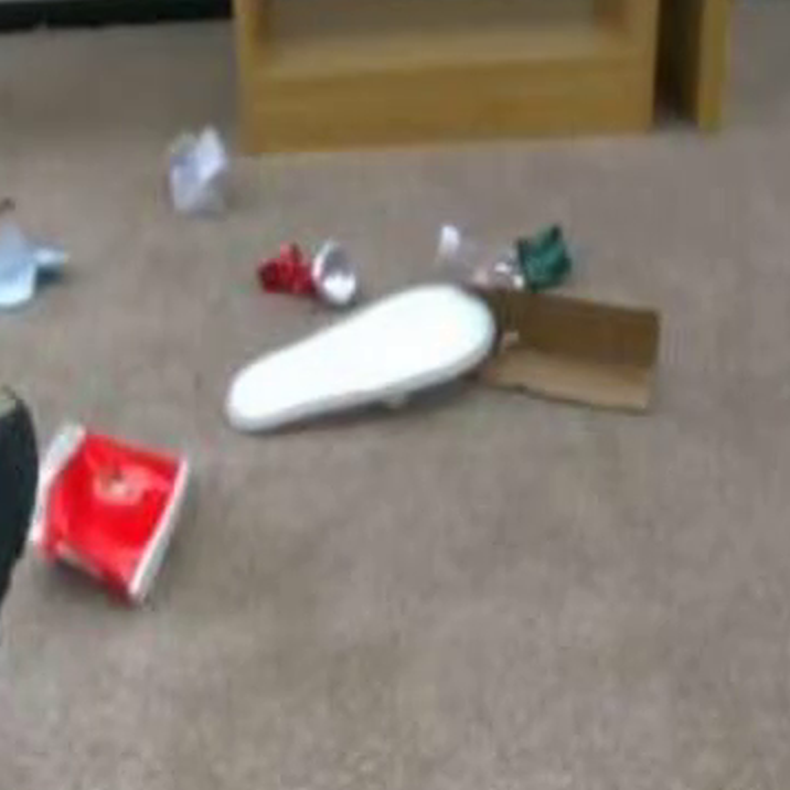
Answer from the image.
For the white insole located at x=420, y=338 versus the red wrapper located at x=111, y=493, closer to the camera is the red wrapper.
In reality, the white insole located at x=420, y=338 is 8.0 cm wide.
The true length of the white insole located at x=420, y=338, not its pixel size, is 25.5 cm.
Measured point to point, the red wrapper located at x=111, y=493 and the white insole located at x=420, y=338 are 30.7 cm apart.
